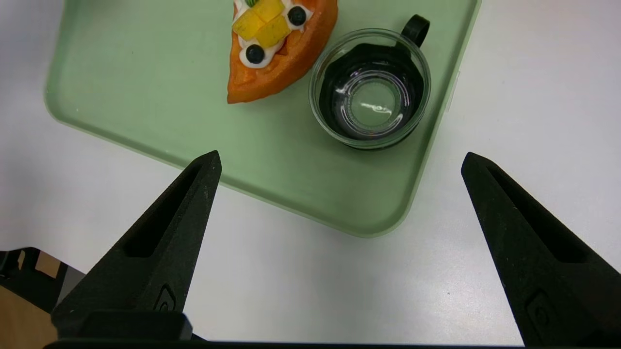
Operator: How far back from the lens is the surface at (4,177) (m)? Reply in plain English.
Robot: The surface at (4,177) is at a depth of 0.355 m.
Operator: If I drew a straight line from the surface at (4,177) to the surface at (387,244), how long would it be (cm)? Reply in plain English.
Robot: The distance of the surface at (4,177) from the surface at (387,244) is about 42.7 cm.
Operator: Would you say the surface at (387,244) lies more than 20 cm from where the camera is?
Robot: Yes
